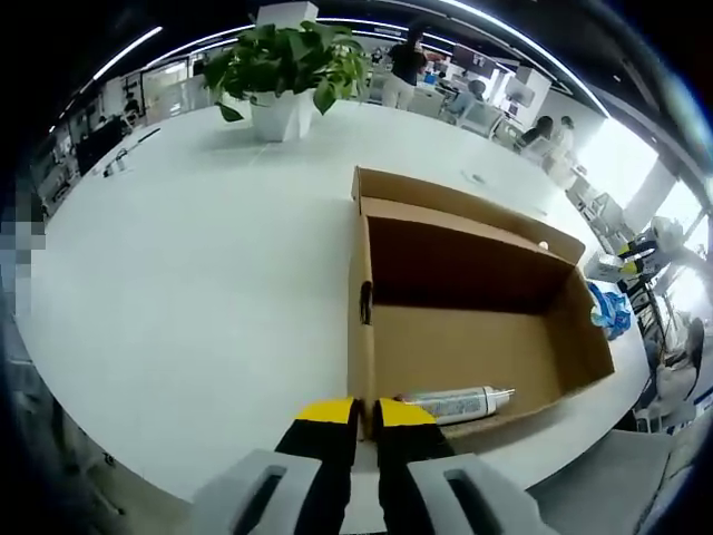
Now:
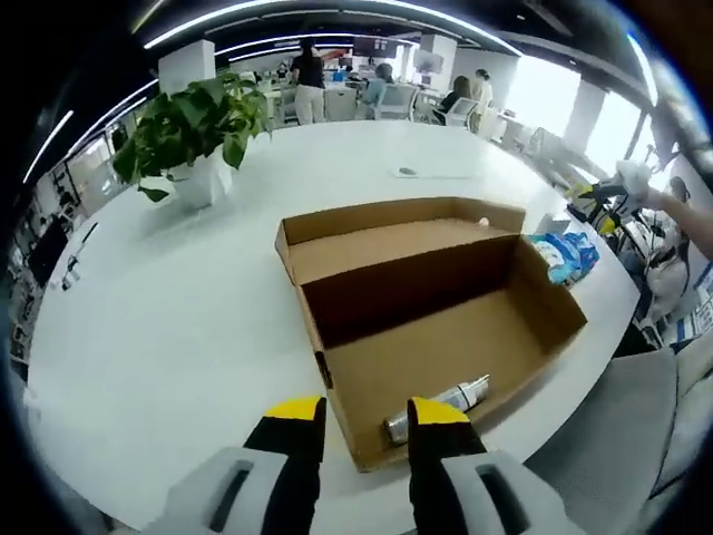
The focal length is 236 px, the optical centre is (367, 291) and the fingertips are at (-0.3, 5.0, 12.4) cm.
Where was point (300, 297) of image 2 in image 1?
[363, 227]
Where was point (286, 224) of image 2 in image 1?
[360, 172]
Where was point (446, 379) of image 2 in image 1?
[474, 376]
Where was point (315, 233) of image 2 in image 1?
[385, 193]
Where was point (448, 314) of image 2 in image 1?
[489, 317]
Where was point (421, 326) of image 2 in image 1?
[462, 316]
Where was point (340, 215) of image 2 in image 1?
[412, 185]
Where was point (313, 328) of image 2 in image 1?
[369, 259]
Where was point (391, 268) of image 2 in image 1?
[456, 241]
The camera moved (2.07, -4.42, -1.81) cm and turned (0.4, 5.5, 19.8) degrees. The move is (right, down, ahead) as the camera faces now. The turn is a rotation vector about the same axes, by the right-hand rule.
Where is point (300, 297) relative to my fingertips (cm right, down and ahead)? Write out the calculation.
In image 1: (363, 227)
Lens distortion: small
Corrected for the turn = (363, 227) rotated by (-0.4, -5.5, -19.8) degrees = (319, 237)
Disparity in y = 237 - 297 = -60 px
Pixels from centre = 237 - 291 = -54 px
Depth = (focal length * move down - pixels from centre * move ahead) / disparity = (236 * (-4.42) - (-54) * (-1.81)) / (-60) = (-1043.12 - 97.74) / (-60) = -1140.86 / (-60) = 19.0 cm
Right of the camera ≈ -5.6 cm
Down from the camera ≈ 0.5 cm
From the fingertips = (right, down, depth) - fingertips = (-5.6, 0.5, 19.0) - (-0.3, 5.0, 12.4) = (-5.3, -4.5, 6.6) cm
Between the fingers? no
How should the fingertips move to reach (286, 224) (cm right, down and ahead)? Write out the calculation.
In image 1: (360, 172)
Lens distortion: too large to triangulate
Estimated depth ≈ 30.5 cm
Right of the camera ≈ -11.3 cm
Down from the camera ≈ -9.3 cm
From the fingertips = (right, down, depth) - fingertips = (-11.3, -9.3, 30.5) - (-0.3, 5.0, 12.4) = (-11.0, -14.3, 18.1) cm
Between the fingers? no
